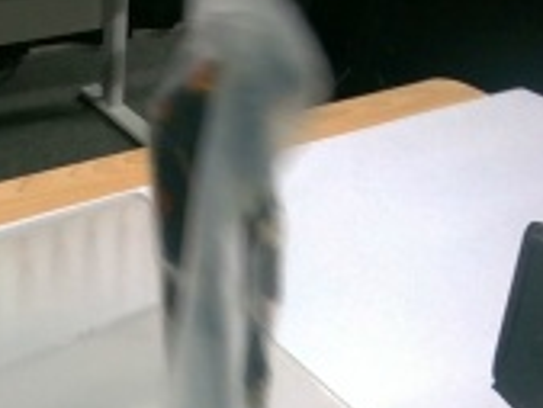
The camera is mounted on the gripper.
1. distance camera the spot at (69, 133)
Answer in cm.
Its depth is about 190.0 cm.
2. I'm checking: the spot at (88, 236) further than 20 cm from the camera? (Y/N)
Y
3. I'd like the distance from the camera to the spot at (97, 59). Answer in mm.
Close to 2357 mm.
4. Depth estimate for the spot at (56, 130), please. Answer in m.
Maybe 1.900 m.
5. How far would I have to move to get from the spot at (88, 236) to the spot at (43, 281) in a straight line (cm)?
2.5 cm
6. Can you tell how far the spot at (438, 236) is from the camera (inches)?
Estimated at 18.6 in.
